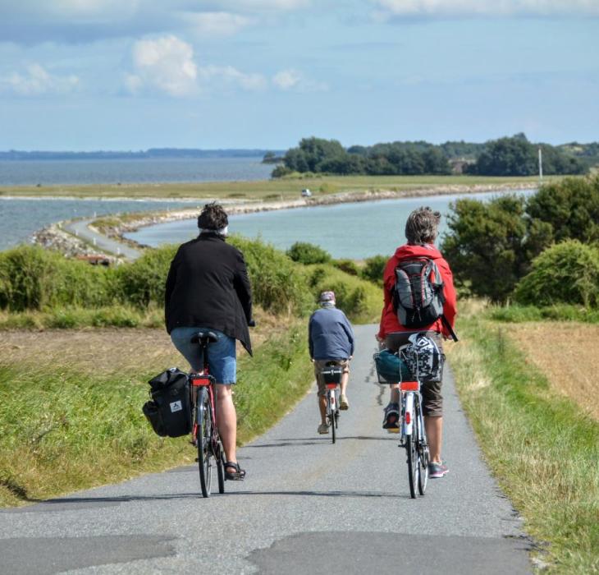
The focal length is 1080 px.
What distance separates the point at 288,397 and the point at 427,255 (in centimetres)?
983

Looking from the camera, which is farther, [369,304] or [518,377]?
[369,304]

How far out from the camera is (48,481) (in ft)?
27.5

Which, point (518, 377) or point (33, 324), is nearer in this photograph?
point (518, 377)

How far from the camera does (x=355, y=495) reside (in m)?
7.92

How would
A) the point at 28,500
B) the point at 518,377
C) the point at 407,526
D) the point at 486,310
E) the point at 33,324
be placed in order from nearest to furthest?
the point at 407,526
the point at 28,500
the point at 518,377
the point at 33,324
the point at 486,310

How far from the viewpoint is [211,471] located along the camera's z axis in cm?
848

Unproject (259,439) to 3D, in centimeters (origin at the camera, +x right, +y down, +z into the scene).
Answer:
(-48, 183, 1304)

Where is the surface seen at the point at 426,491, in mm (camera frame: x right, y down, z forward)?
(957, 1539, 8125)

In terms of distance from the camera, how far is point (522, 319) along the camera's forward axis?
41.8 metres

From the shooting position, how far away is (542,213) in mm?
72625

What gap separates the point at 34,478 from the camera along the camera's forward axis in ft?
27.2

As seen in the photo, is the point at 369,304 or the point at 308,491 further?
the point at 369,304

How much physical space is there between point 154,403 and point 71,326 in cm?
2290

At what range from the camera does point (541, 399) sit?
1962cm

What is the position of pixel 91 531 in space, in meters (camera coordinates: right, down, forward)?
(-1.24, 1.46, 6.43)

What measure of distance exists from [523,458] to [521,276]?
6208cm

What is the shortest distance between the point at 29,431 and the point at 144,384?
12.1ft

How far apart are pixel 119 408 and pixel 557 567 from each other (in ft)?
20.7

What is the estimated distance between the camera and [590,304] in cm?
4703

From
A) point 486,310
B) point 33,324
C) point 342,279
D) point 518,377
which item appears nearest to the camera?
point 518,377

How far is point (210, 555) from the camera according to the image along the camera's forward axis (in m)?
5.80

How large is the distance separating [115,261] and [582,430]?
52844mm
